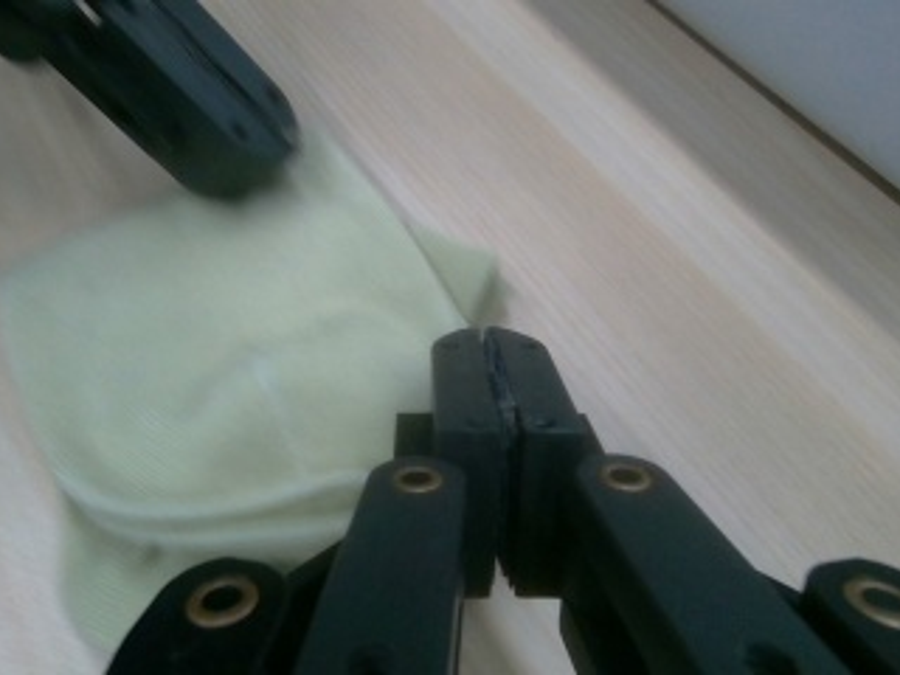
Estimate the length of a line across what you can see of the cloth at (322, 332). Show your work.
Real size: about 10.2 cm
Edges: (48, 464), (487, 254)
Size in pixels = sqrt((487 - 48)^2 + (464 - 254)^2) = 487 px
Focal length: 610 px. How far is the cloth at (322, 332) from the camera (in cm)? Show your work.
Depth = focal length * real size / size in pixels = 610 * 10.2 / 487 = 12.8 cm
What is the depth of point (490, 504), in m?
0.072
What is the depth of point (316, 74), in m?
0.173
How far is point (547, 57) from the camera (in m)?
0.175
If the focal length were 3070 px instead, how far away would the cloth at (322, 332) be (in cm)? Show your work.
Depth = focal length * real size / size in pixels = 3070 * 10.2 / 487 = 64.3 cm
